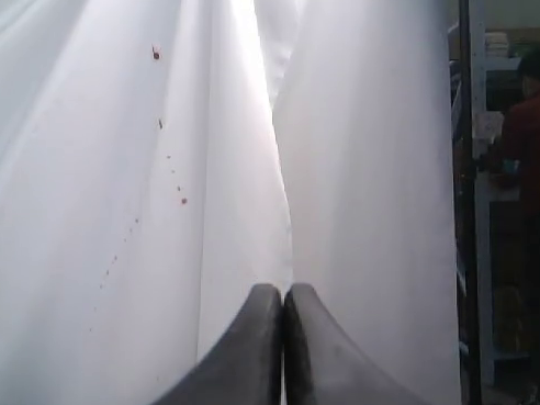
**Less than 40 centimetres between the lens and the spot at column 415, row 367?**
no

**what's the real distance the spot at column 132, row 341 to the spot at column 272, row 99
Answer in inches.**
17.8 inches

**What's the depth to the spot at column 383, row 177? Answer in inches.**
36.1 inches

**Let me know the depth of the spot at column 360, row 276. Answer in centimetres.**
92.2 centimetres

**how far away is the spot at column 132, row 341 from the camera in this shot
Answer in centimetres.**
87.2 centimetres

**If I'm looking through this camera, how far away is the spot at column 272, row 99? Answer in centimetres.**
88.3 centimetres

